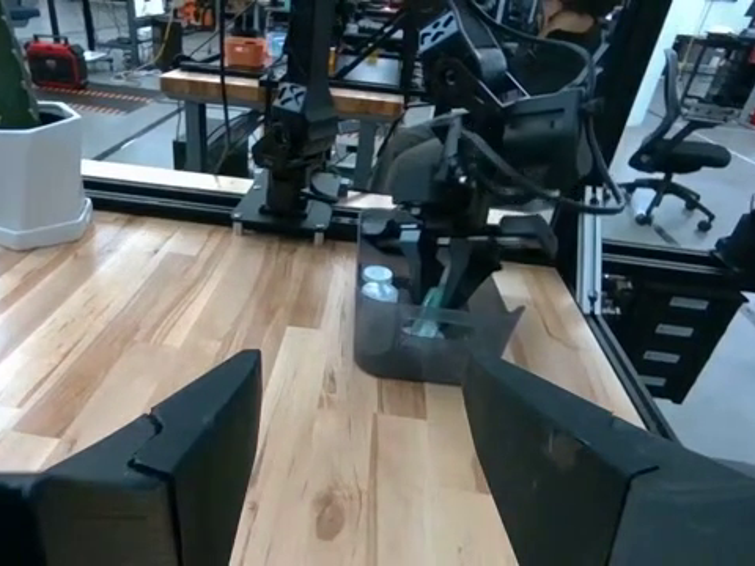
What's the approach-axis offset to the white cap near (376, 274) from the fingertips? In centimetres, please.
34.4
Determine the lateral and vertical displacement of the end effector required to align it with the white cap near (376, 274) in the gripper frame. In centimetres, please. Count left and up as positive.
[-3.5, -9.2]
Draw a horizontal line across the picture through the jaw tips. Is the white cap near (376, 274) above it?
yes
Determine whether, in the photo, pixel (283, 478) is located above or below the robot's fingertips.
below
